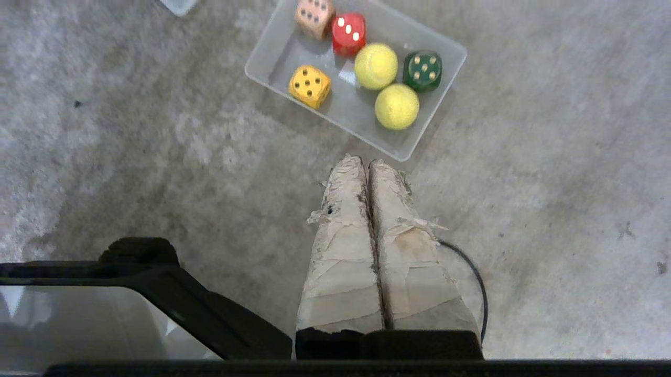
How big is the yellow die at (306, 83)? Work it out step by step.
Actual size ≈ 5.7 cm
Edge pixels: (293, 75), (326, 96)
Size in pixels = √((326 − 293)² + (96 − 75)²) = 39 px
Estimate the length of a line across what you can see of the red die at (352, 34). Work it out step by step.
Actual size ≈ 4.8 cm
Edge pixels: (332, 34), (365, 34)
Size in pixels = 365 − 332 = 33 px
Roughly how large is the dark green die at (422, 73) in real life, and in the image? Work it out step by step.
Actual size ≈ 5.6 cm
Edge pixels: (422, 51), (422, 91)
Size in pixels = 91 − 51 = 40 px
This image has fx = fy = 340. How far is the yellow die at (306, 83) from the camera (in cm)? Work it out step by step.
Distance = focal length × actual size / size in pixels = 340 × 5.7 / 39 = 49.7 cm
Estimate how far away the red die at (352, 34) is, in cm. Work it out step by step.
Distance = focal length × actual size / size in pixels = 340 × 4.8 / 33 = 49.5 cm
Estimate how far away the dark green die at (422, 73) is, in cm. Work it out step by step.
Distance = focal length × actual size / size in pixels = 340 × 5.6 / 40 = 47.6 cm
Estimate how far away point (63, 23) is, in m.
0.552
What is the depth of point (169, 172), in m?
0.558
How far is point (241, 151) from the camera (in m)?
0.550
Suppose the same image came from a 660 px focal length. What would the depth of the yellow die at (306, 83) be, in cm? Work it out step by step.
Distance = focal length × actual size / size in pixels = 660 × 5.7 / 39 = 96.5 cm
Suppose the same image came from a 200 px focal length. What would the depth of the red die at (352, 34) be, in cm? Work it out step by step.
Distance = focal length × actual size / size in pixels = 200 × 4.8 / 33 = 29.1 cm
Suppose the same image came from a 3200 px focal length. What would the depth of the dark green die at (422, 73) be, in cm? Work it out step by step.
Distance = focal length × actual size / size in pixels = 3200 × 5.6 / 40 = 448.0 cm
